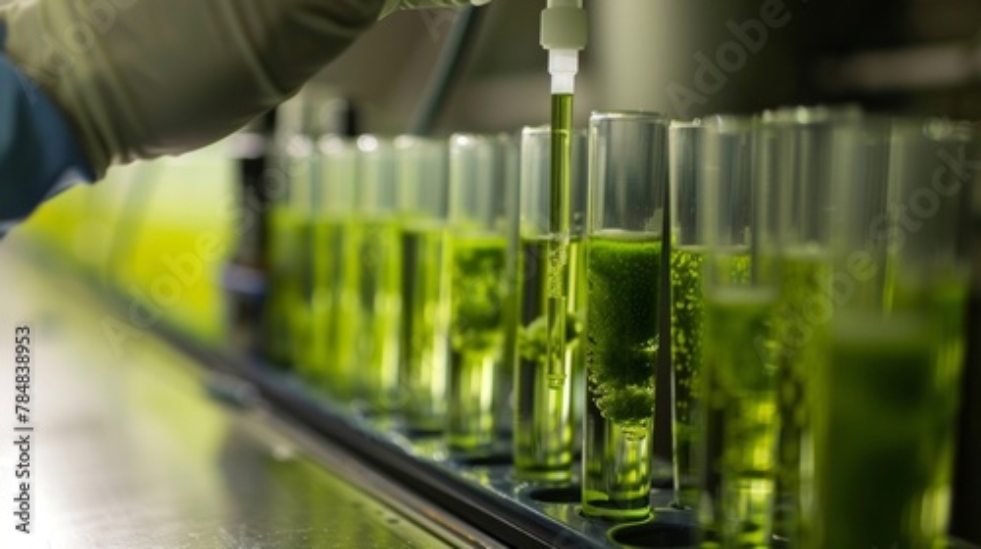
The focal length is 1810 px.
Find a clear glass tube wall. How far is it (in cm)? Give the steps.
Position in the image: (622, 308)
Edge pixels: (615, 516), (630, 112)
Span in pixels = √((630 − 615)² + (516 − 112)²) = 404 px
True span ≈ 11.8 cm
Distance = focal length × true span ÷ span in pixels = 1810 × 11.8 ÷ 404 = 52.9 cm
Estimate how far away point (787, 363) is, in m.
0.47
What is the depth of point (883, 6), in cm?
58.1
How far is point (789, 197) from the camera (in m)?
0.47
